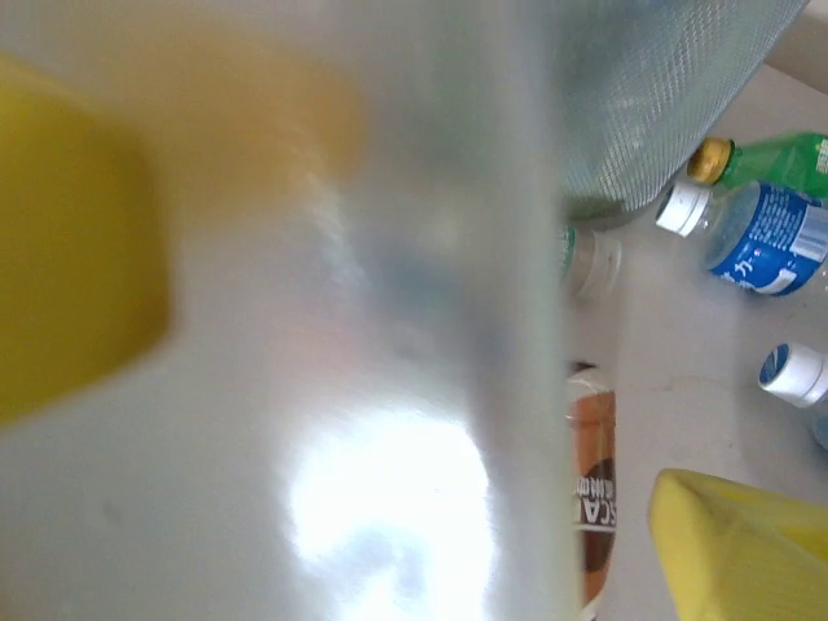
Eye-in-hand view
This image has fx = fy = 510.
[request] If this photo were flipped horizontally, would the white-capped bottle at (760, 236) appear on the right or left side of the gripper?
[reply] Left
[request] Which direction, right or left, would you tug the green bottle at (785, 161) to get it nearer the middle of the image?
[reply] Left
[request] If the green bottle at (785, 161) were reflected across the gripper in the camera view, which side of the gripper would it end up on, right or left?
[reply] Left
